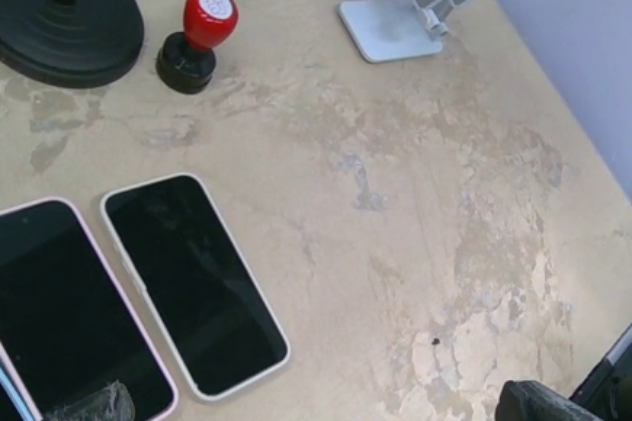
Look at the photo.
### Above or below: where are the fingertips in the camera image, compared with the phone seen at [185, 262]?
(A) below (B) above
A

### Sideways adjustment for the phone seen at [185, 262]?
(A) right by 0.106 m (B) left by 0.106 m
B

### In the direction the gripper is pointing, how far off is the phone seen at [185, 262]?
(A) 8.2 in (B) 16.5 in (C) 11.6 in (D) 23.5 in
A

